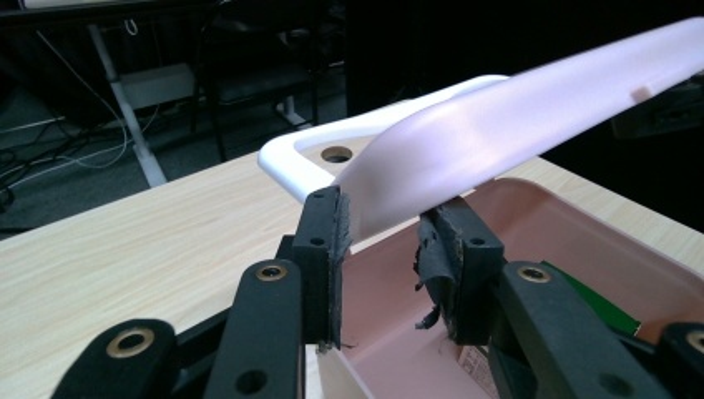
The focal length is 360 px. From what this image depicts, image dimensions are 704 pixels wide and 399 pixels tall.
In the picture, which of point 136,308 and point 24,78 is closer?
point 136,308

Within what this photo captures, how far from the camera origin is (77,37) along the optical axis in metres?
1.53

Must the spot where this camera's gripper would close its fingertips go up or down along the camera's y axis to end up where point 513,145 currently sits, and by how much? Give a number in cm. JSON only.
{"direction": "up", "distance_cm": 2.5}

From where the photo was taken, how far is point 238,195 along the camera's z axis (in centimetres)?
48.4

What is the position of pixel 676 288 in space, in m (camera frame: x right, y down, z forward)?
(0.215, 0.059, 0.237)

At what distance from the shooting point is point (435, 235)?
0.299ft

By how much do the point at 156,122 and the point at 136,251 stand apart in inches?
65.66

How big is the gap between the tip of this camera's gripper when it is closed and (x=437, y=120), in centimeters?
3.7

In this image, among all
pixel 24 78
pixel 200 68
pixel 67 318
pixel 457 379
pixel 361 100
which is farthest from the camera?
pixel 24 78

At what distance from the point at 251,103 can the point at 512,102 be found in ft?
4.11

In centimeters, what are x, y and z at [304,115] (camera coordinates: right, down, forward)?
(-25.5, -45.2, 193.8)

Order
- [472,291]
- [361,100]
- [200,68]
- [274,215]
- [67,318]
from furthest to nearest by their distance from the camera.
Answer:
[361,100]
[200,68]
[274,215]
[67,318]
[472,291]

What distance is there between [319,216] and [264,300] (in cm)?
2.9

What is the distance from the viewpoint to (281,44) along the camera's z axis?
147.4 centimetres

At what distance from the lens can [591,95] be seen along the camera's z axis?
0.13 m

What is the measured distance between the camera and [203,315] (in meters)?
0.34

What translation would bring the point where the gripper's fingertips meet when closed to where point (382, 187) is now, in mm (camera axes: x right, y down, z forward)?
(-1, -11, -16)

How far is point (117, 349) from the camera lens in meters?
0.06

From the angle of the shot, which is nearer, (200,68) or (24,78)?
(200,68)

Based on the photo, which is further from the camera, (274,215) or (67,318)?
(274,215)

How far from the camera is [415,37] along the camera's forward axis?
3.609 feet

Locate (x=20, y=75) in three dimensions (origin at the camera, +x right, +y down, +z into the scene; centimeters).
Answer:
(-142.1, -53.2, 153.7)

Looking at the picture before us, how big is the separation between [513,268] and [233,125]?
1963 millimetres

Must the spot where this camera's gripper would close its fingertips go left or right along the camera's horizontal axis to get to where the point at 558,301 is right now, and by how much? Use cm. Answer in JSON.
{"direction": "right", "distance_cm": 2.6}

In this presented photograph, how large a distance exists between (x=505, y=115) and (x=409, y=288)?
22.9 cm

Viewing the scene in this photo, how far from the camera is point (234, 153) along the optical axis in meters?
1.67

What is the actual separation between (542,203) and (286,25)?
3.851 feet
